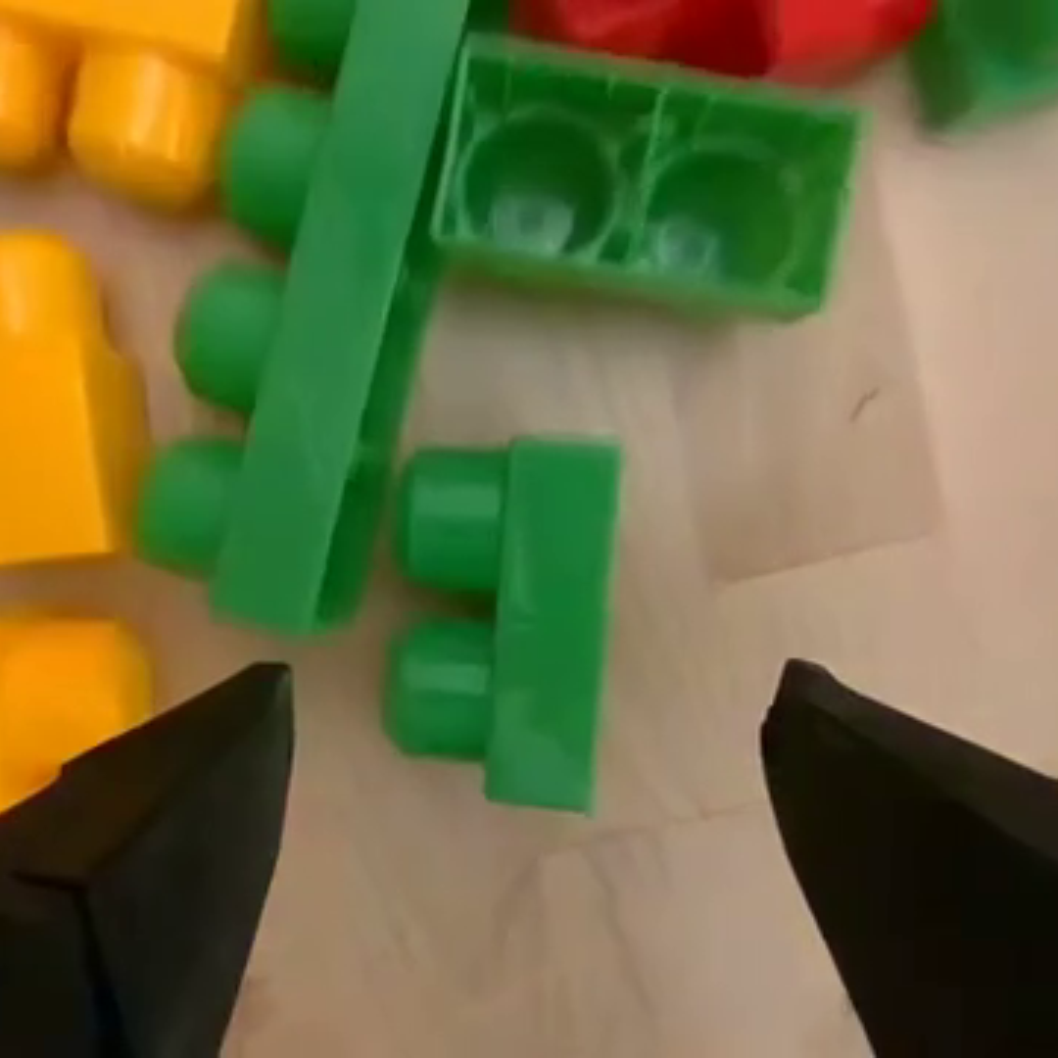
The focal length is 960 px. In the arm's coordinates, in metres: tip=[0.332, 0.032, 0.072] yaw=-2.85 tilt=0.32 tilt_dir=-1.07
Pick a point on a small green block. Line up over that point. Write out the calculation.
Small green block: at (509, 621)
Going straight down, the gripper lands at: (530, 628)
Offset right in the picture ≈ -0.004 m
Offset up in the picture ≈ 0.001 m
Picture right, in the arm's axes = (cos(yaw), sin(yaw)) = (cos(-2.85), sin(-2.85)) = (-0.958, -0.287)
Picture up, in the arm's axes = (-sin(yaw), cos(yaw)) = (0.287, -0.958)
Move = offset right * picture right + offset up * picture up = -0.004 * (-0.958, -0.287) + 0.001 * (0.287, -0.958) = (0.004, 0.000) m
Target = tip + move = (0.332, 0.032) + (0.004, 0.000) = (0.336, 0.032) m
Length of the move = sqrt(0.004^2 + 0.000^2) = 0.004 m
Lined up before moving (within 0.02 m)? 0.004 < 0.02, so yes
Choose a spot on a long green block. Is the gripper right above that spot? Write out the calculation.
Long green block: at (330, 307)
Going straight down, the gripper lands at: (530, 628)
Offset right in the picture ≈ -0.033 m
Offset up in the picture ≈ 0.052 m
Picture right, in the arm's axes = (cos(yaw), sin(yaw)) = (cos(-2.85), sin(-2.85)) = (-0.958, -0.287)
Picture up, in the arm's axes = (-sin(yaw), cos(yaw)) = (0.287, -0.958)
Move = offset right * picture right + offset up * picture up = -0.033 * (-0.958, -0.287) + 0.052 * (0.287, -0.958) = (0.047, -0.040) m
Target = tip + move = (0.332, 0.032) + (0.047, -0.040) = (0.379, -0.008) m
Length of the move = sqrt(0.047^2 + (-0.040)^2) = 0.062 m
Lined up (within 0.02 m)? 0.062 >= 0.02, so no
